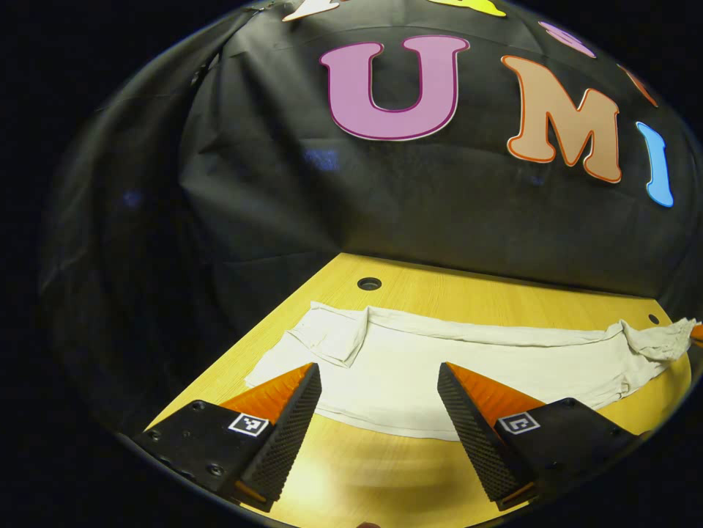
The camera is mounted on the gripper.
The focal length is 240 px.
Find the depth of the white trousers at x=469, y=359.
0.286 m
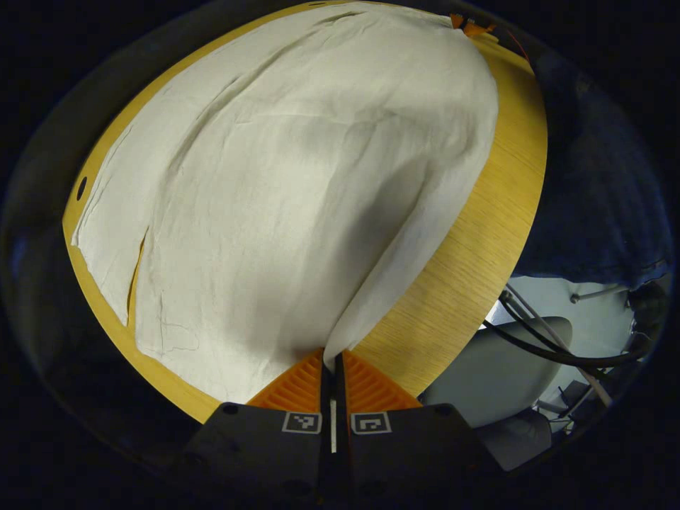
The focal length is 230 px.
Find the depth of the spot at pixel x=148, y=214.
0.145 m
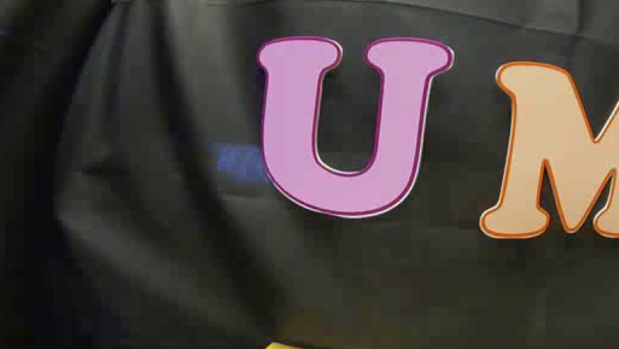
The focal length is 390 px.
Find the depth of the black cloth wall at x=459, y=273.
0.512 m
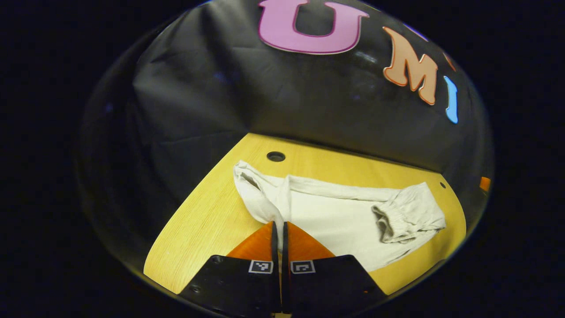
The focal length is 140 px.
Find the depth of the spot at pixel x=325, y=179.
0.344 m
